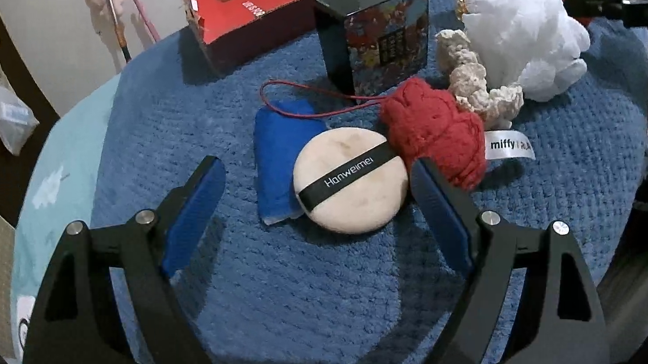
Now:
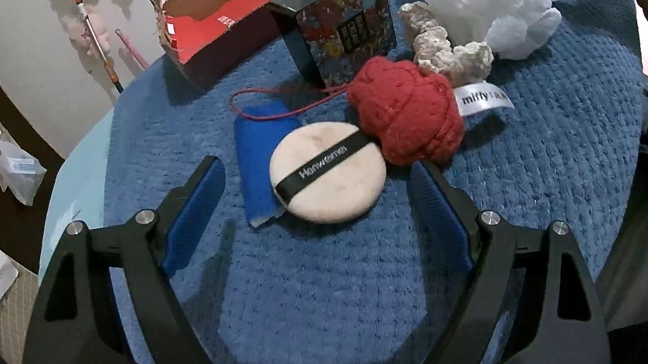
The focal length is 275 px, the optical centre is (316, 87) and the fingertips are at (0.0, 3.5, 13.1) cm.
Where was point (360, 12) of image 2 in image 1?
[401, 28]
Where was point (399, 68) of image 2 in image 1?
[438, 98]
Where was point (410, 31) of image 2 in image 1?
[444, 56]
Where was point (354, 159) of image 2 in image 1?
[379, 173]
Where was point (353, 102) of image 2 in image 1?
[385, 119]
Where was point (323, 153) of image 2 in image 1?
[350, 162]
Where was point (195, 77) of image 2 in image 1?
[215, 59]
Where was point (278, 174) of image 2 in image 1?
[303, 178]
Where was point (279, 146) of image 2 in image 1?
[306, 148]
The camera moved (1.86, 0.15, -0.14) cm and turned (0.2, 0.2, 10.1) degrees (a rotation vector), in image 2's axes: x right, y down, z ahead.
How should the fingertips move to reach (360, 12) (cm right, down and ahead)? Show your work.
In image 1: (401, 28)
Lens distortion: too large to triangulate
Depth by eye ≈ 16.8 cm
Right of the camera ≈ 2.8 cm
Down from the camera ≈ -4.7 cm
From the fingertips = (right, down, depth) - fingertips = (2.8, -4.7, 16.8) - (0.0, 3.5, 13.1) = (2.8, -8.2, 3.7) cm
Between the fingers? no
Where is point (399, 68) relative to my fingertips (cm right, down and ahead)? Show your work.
In image 1: (438, 98)
Lens distortion: too large to triangulate
Depth by eye ≈ 12.8 cm
Right of the camera = (x - centre x) × depth / focal length = (399 - 316) × 12.8 / 275 = 3.9 cm
Down from the camera = (y - centre y) × depth / focal length = (68 - 87) × 12.8 / 275 = -0.9 cm
From the fingertips = (right, down, depth) - fingertips = (3.9, -0.9, 12.8) - (0.0, 3.5, 13.1) = (3.9, -4.4, -0.3) cm
Between the fingers? no
